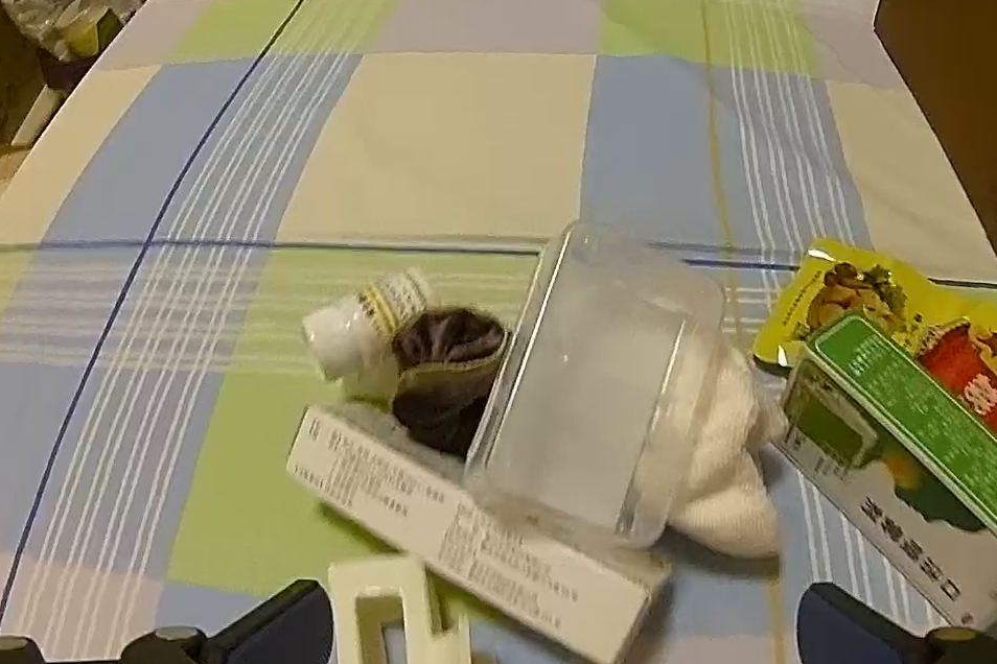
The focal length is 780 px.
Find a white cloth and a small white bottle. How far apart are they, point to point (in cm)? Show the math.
White cloth: at (722, 511), depth: about 23.9 cm
Small white bottle: at (351, 331), depth: about 25.5 cm
Difference in the image plane: about 13.4 cm
Depth difference = 25.5 - 23.9 = 1.6 cm
Distance = sqrt(difference in the image plane^2 + depth difference^2) = sqrt(13.4^2 + 1.6^2) = 13.5 cm
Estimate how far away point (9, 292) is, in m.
0.330
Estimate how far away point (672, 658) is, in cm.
24.7
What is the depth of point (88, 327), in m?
0.319
